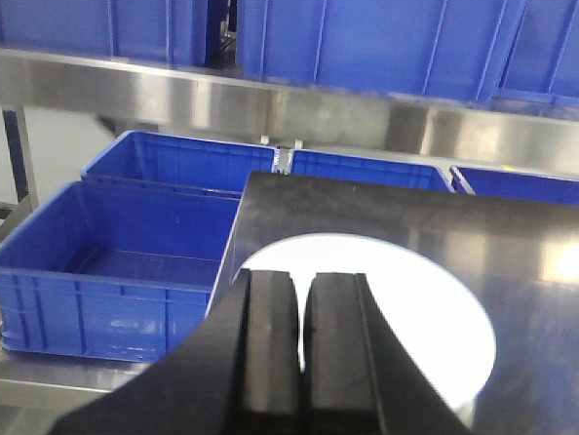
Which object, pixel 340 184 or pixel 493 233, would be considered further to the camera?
pixel 340 184

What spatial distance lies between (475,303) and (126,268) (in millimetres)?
863

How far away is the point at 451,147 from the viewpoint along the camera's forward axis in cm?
54.6

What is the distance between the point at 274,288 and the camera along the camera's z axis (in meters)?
0.110

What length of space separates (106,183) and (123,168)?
0.185 meters

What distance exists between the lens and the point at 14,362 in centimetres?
80.7

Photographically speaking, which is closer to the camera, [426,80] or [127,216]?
[426,80]

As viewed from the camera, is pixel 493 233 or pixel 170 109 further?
pixel 170 109

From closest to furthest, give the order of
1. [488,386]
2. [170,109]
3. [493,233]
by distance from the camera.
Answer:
[488,386]
[493,233]
[170,109]

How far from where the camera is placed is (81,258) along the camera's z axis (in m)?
1.075

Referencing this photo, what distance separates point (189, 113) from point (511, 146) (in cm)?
36.2

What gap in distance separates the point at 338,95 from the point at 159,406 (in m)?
0.497

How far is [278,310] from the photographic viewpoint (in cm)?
10.3

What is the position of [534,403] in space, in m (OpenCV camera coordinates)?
(0.150, 0.114, 0.306)

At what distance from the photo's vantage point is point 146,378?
0.075 m

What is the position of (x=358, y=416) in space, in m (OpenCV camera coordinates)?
(0.010, 0.030, 0.075)

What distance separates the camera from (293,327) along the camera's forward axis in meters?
0.099

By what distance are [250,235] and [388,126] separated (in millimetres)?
209

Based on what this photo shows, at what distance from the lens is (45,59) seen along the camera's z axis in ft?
1.728

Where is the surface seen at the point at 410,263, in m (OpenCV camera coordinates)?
(0.099, 0.038, 0.399)

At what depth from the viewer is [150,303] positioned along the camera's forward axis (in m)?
0.776

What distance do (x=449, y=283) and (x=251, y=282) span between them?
299 mm

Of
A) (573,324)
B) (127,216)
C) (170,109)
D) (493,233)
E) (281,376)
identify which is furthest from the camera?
(127,216)
